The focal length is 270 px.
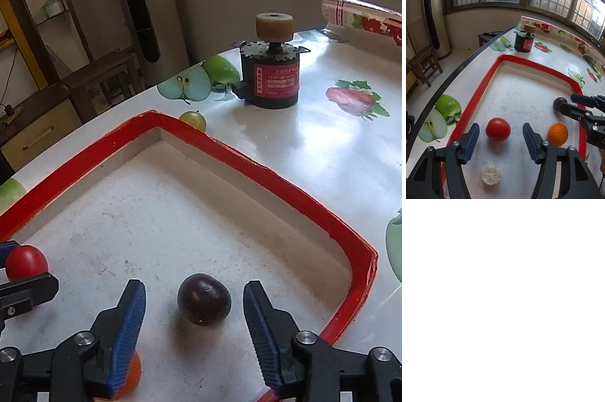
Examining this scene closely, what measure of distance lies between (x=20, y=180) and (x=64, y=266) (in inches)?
4.35

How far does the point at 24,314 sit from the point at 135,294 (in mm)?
112

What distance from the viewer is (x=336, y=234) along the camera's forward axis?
0.131 meters

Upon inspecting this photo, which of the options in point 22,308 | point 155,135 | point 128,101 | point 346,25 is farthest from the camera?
point 346,25

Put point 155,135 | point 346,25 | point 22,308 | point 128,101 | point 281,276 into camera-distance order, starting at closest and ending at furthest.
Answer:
point 22,308, point 281,276, point 155,135, point 128,101, point 346,25

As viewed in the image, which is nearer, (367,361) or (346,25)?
(367,361)

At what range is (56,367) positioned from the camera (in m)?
0.057

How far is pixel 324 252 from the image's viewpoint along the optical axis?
144mm

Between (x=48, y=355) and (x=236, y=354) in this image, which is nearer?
(x=48, y=355)

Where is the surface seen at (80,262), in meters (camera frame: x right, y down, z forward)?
(-0.082, 0.041, 0.167)

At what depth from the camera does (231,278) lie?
0.480 ft

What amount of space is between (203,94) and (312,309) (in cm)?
22.8

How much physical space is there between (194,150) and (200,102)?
0.292 ft

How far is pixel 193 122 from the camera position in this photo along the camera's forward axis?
21.6 centimetres

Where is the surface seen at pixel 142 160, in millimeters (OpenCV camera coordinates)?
(-49, -34, 222)

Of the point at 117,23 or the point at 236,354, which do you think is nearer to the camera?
the point at 236,354

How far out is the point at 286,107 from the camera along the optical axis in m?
0.247

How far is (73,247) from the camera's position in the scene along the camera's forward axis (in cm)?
17.6

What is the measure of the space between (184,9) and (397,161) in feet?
6.514

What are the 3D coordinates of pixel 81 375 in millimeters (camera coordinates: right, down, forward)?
(-33, 47, 57)

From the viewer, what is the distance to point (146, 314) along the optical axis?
0.459 ft

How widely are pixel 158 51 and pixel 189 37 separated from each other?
1.206 feet

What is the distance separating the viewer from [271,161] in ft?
0.669
